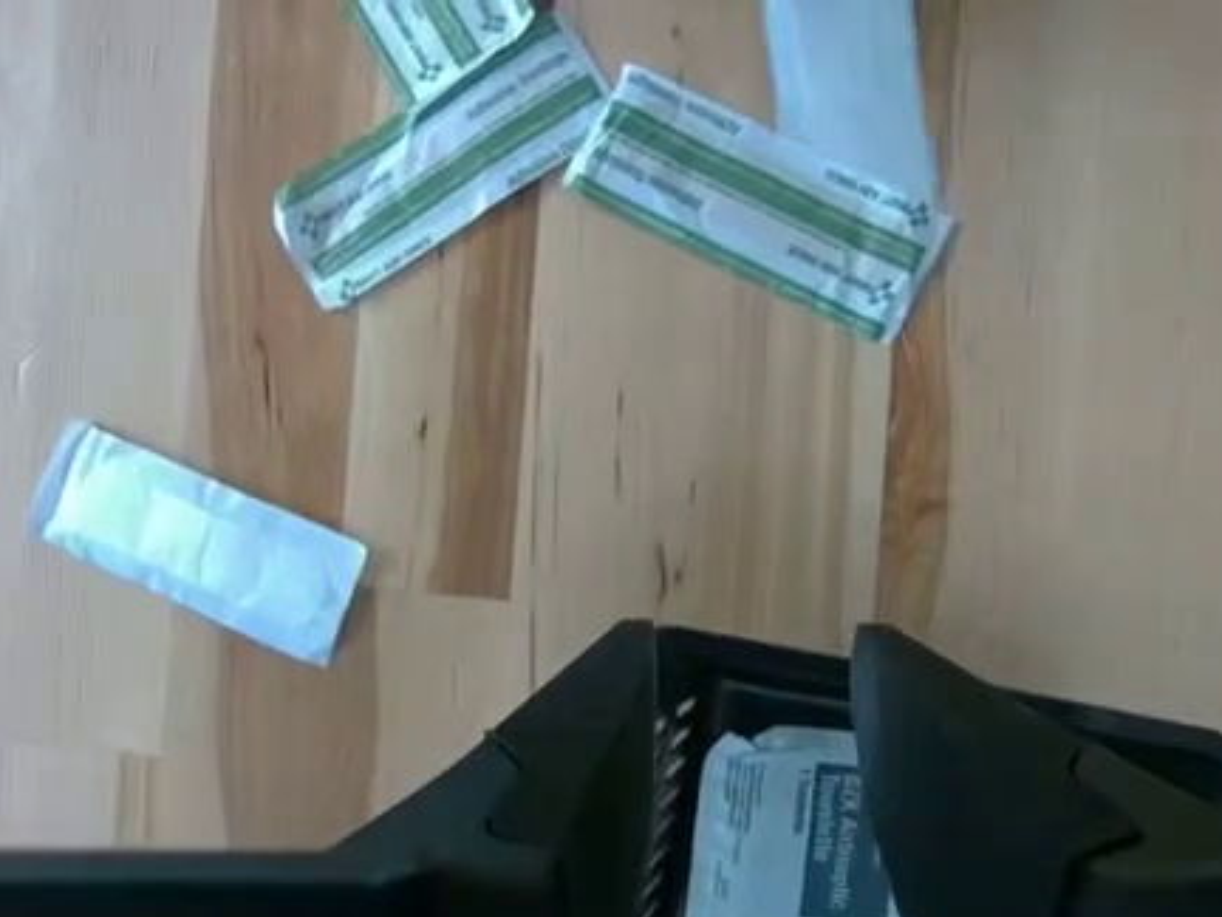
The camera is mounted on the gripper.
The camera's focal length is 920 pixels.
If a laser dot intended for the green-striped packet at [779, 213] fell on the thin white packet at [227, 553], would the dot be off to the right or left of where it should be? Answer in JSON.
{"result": "left"}
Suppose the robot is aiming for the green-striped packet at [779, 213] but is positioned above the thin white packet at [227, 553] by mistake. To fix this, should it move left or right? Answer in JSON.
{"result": "right"}
